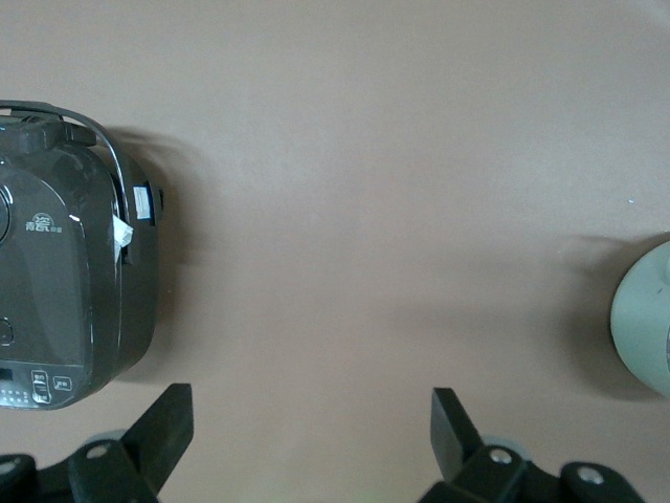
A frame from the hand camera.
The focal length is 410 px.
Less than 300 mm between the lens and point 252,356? No.
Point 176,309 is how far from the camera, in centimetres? Approx. 67.2 cm.
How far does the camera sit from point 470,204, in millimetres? Approx. 615 mm.
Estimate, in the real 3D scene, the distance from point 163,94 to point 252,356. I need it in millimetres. Approx. 440 mm.
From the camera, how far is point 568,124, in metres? Approx. 0.591 m.
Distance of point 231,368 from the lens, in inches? Approx. 26.7 in.
